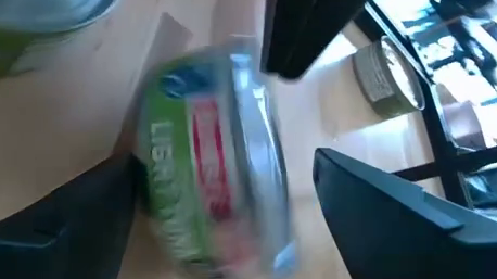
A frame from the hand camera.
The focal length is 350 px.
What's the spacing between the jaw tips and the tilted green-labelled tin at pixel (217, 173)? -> 1.7 cm
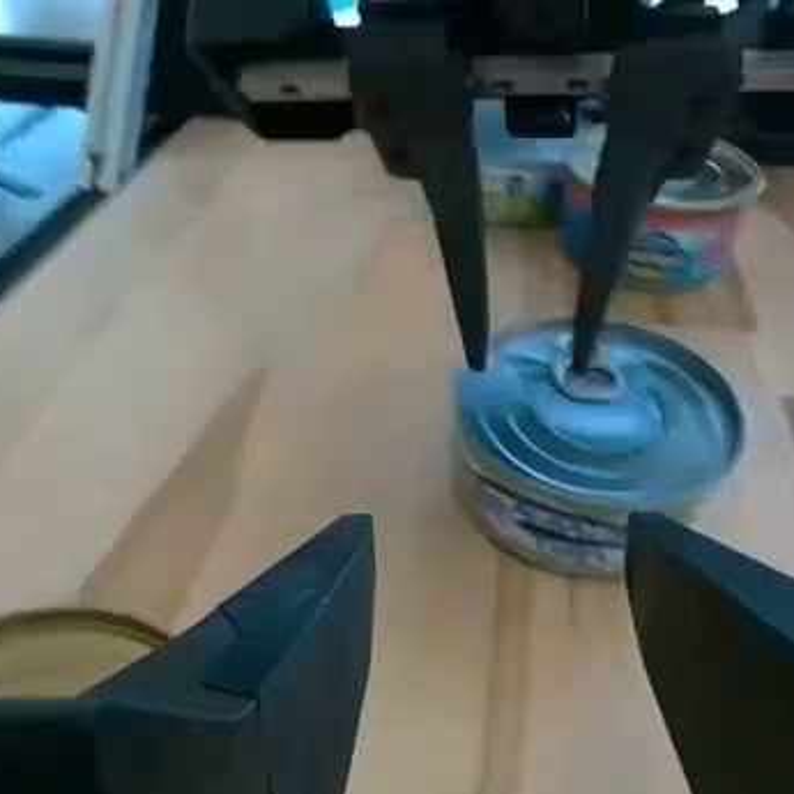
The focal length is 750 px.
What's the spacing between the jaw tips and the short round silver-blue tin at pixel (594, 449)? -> 10.5 cm
